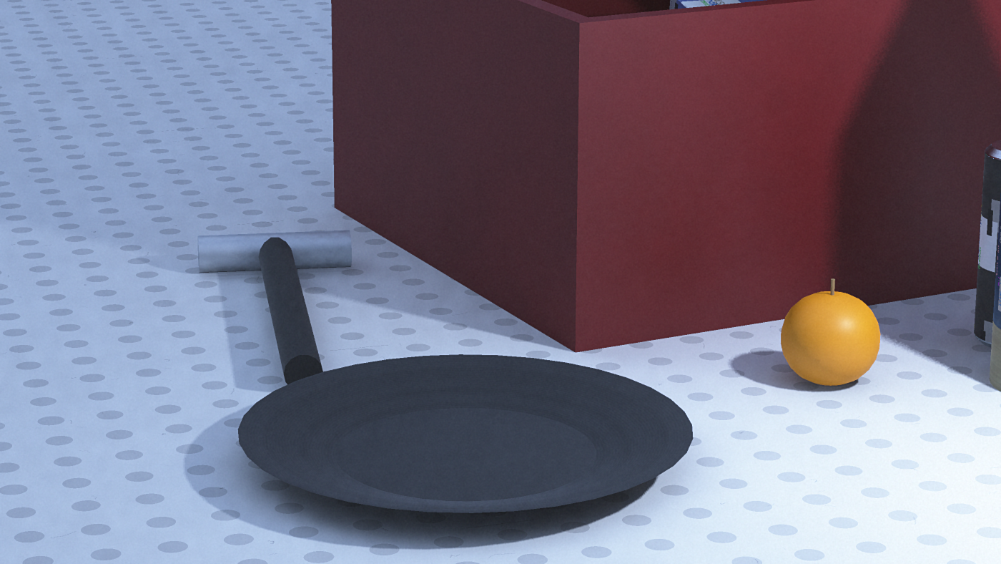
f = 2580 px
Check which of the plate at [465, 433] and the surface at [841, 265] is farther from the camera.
the surface at [841, 265]
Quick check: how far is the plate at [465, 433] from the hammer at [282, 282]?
roughly 0.9 feet
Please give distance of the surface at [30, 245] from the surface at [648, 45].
roughly 1.8 feet
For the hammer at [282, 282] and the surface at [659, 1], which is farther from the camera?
the surface at [659, 1]
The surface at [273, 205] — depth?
roughly 6.7 feet
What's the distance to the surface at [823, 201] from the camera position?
roughly 5.8 feet
